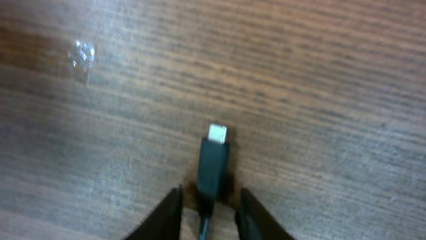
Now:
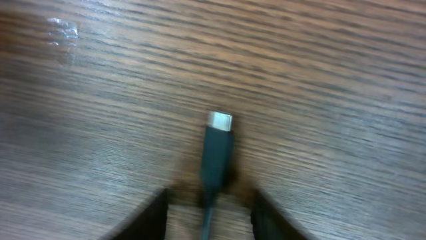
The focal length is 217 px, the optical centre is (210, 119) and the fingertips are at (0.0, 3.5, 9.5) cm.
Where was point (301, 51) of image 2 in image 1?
[300, 79]
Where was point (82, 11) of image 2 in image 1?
[101, 36]
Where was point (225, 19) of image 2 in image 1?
[231, 48]
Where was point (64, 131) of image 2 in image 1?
[75, 145]
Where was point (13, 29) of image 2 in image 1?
[37, 50]
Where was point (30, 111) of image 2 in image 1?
[45, 125]
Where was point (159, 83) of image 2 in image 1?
[167, 102]
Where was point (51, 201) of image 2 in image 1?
[56, 214]
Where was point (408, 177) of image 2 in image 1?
[404, 202]
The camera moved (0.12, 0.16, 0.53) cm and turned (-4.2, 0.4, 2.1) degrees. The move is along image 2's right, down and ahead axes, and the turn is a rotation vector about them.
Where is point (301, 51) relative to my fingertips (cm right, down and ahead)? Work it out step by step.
Match in image 1: (300, 79)
Lens distortion: small
Without the rotation = (300, 79) rotated by (4.2, -0.4, -2.1) degrees = (298, 59)
Disparity in y = 59 - 51 = 8 px, too small to triangulate
Depth by eye: about 7.9 cm
Right of the camera = (x - centre x) * depth / focal length = (301 - 210) * 7.9 / 217 = 3.3 cm
Down from the camera = (y - centre y) * depth / focal length = (51 - 119) * 7.9 / 217 = -2.5 cm
From the fingertips = (right, down, depth) - fingertips = (3.3, -2.5, 7.9) - (0.0, 3.5, 9.5) = (3.3, -6.0, -1.6) cm
Would the fingertips close on that exact spot? no
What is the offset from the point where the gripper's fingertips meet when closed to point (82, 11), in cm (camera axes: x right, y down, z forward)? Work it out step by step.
Match in image 1: (101, 36)
Lens distortion: small, but there's too little parallax to triangulate reliably
Depth by eye: about 8.1 cm
Right of the camera = (x - centre x) * depth / focal length = (82 - 210) * 8.1 / 217 = -4.8 cm
Down from the camera = (y - centre y) * depth / focal length = (11 - 119) * 8.1 / 217 = -4.0 cm
From the fingertips = (right, down, depth) - fingertips = (-4.8, -4.0, 8.1) - (0.0, 3.5, 9.5) = (-4.8, -7.5, -1.4) cm
Would the fingertips close on that exact spot? no
